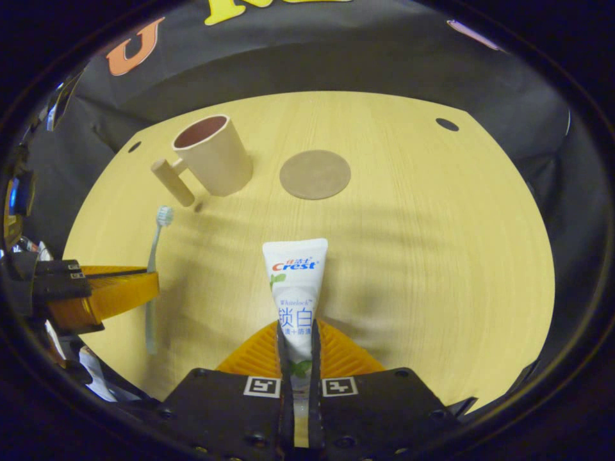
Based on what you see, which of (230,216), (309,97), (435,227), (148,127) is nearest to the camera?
(435,227)

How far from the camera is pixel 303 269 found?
13.7cm

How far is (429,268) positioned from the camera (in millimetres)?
171

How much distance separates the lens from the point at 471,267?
163mm

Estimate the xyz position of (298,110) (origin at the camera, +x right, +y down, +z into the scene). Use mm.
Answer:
(-14, -242, 305)

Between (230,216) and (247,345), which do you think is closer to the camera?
(247,345)

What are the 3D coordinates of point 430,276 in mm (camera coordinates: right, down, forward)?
(120, 50, 167)

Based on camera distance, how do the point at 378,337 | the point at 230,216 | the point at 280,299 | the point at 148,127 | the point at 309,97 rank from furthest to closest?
1. the point at 148,127
2. the point at 309,97
3. the point at 230,216
4. the point at 378,337
5. the point at 280,299

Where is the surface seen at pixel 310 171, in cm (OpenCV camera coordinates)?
(0.4, -7.8, 23.0)

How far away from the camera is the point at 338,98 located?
315 millimetres

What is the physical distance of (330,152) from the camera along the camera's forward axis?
0.242 m

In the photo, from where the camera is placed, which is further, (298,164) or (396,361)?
(298,164)

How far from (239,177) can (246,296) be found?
15.6 cm

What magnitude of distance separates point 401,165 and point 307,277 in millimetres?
195

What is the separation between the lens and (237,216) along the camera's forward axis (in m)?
0.224

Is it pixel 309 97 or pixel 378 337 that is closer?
pixel 378 337

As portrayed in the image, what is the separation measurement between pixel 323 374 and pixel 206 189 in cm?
25.7

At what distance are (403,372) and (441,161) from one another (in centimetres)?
27.8

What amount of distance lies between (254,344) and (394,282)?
134 millimetres

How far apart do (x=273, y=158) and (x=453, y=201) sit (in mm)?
235

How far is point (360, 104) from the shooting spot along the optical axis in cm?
30.0

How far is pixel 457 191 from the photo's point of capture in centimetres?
20.0

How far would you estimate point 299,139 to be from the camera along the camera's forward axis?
261 millimetres
